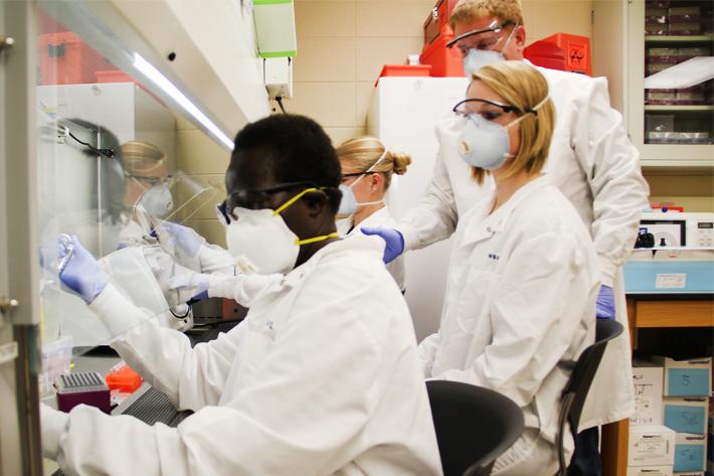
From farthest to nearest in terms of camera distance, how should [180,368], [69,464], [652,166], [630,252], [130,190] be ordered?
[652,166] > [630,252] > [130,190] > [180,368] > [69,464]

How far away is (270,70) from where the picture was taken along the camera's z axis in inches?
98.1

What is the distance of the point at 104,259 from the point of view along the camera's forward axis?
1063 millimetres

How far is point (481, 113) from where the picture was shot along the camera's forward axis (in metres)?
1.39

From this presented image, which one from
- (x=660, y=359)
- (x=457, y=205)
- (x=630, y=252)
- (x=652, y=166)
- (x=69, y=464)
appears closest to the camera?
(x=69, y=464)

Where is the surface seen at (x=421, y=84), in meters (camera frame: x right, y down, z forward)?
(0.31, -0.73, 2.49)

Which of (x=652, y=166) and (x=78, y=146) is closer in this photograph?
(x=78, y=146)

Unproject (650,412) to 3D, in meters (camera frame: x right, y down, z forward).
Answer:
(1.27, 0.75, 2.26)

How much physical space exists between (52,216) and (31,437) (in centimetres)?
28

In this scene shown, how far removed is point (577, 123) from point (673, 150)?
1.76 meters

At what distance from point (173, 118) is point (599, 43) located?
286 cm

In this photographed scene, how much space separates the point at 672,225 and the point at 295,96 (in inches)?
89.4

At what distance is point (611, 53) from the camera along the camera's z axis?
3100 mm

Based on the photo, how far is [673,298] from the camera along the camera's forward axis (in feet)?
7.07

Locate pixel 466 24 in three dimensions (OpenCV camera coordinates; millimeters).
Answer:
(358, -699, 1710)

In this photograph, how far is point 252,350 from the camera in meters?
0.85

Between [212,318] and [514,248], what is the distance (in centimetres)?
132

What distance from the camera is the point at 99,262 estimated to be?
1.03 meters

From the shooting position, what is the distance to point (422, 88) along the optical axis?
2.50 meters

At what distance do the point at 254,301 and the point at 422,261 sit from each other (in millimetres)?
1631

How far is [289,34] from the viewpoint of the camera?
238 centimetres

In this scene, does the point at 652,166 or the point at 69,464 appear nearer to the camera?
the point at 69,464

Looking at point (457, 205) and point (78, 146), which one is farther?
point (457, 205)
